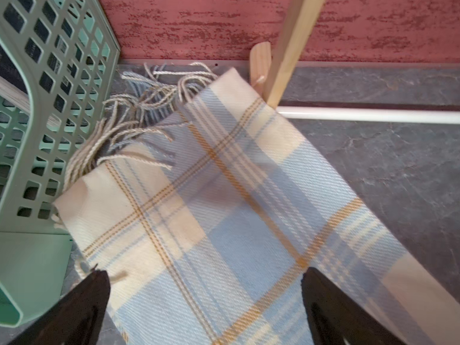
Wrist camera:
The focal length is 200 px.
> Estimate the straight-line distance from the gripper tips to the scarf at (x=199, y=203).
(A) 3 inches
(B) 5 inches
B
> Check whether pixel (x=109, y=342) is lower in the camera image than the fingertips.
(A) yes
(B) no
A
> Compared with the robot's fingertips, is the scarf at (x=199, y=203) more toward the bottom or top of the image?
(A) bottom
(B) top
B
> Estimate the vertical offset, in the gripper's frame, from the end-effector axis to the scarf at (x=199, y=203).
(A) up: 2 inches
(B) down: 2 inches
B
